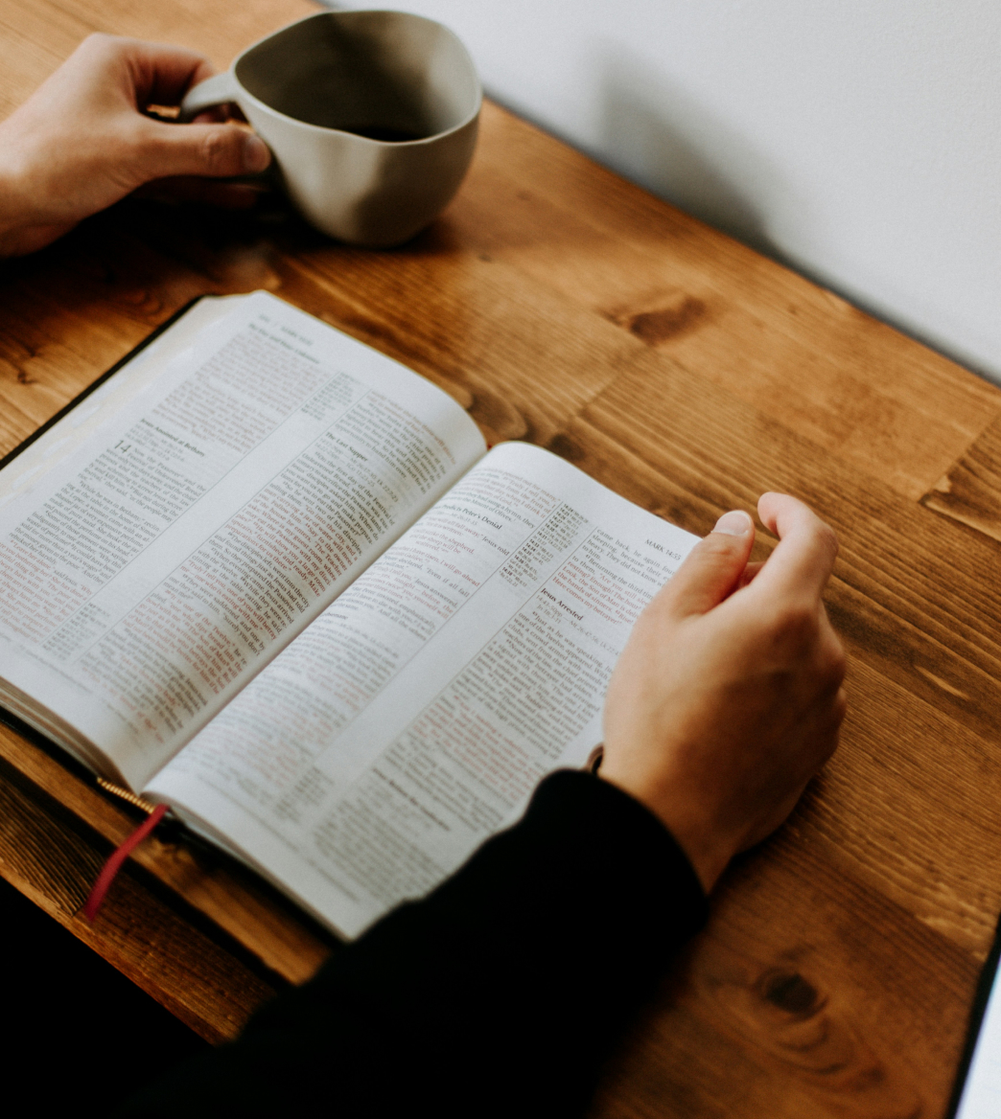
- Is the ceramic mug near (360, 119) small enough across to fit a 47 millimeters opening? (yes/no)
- no
